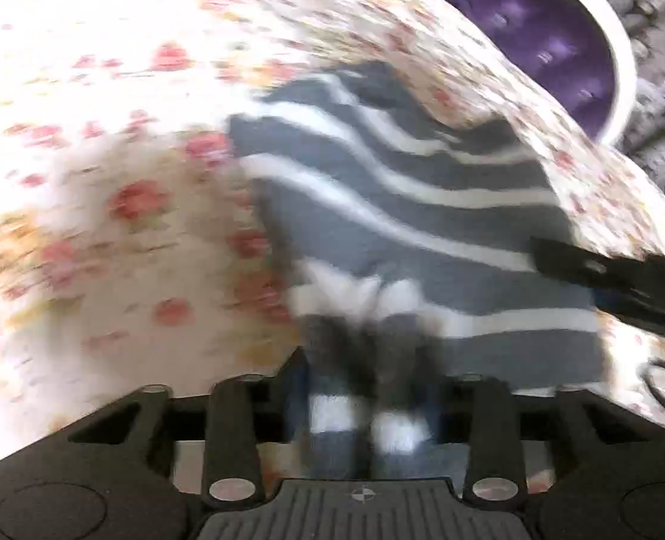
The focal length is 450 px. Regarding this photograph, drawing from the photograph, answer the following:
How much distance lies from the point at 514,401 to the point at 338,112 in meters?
0.174

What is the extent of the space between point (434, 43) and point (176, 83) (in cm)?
33.1

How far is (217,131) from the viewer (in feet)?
0.707

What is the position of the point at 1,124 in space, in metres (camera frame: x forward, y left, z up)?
(0.157, 0.156, 0.066)

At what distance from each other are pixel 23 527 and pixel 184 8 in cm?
27.7

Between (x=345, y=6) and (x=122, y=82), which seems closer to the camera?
(x=122, y=82)

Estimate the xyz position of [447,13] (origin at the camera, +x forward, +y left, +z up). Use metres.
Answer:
(0.539, -0.158, 0.362)

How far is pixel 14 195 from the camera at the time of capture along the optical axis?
0.149 meters

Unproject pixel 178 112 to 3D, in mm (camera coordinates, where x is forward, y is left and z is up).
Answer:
(209, 79, 80)

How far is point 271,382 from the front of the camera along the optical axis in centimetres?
10.4

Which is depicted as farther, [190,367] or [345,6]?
[345,6]

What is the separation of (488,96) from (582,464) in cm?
45.0

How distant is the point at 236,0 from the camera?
257mm

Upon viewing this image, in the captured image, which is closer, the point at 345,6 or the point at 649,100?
the point at 345,6

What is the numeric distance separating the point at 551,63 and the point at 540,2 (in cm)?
10.5

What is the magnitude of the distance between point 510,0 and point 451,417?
0.664 m

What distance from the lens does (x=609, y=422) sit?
76 millimetres

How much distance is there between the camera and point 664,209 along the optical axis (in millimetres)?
651

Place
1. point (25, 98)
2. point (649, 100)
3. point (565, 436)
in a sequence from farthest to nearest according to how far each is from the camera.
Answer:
point (649, 100), point (25, 98), point (565, 436)

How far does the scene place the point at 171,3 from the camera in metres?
0.231

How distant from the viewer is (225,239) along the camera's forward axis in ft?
0.607

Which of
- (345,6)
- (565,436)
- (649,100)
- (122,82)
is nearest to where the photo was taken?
(565,436)

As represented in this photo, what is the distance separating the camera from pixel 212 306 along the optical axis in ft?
0.543
